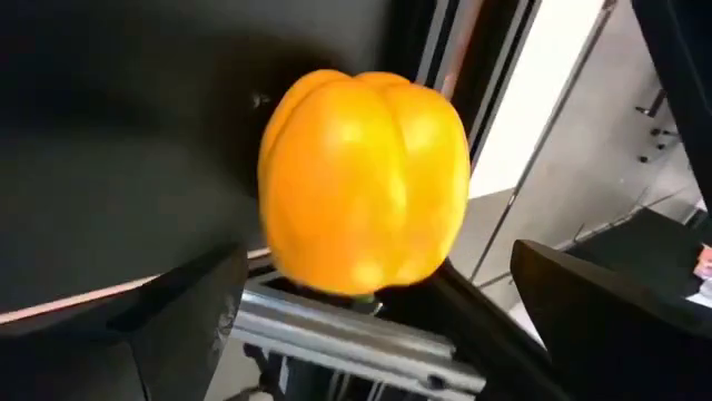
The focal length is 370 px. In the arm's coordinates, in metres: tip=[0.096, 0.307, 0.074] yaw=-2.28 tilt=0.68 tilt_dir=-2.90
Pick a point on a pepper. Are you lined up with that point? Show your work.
Pepper: pixel (362, 183)
Spot straight below the gripper: (366, 233)
Gap right in the picture ≈ 0.003 m
Gap up in the picture ≈ 0.015 m
Picture right, in the arm's axes = (cos(yaw), sin(yaw)) = (cos(-2.28), sin(-2.28)) = (-0.651, -0.759)
Picture up, in the arm's axes = (-sin(yaw), cos(yaw)) = (0.759, -0.651)
Move = gap right · picture right + gap up · picture up = 0.003 · (-0.651, -0.759) + 0.015 · (0.759, -0.651) = (0.009, -0.012) m
New position = tip + move = (0.096, 0.307) + (0.009, -0.012) = (0.105, 0.295) m
Distance to move = √(0.009² + (-0.012)²) = 0.015 m
Lined up (within 0.02 m)? 0.015 < 0.02, so yes
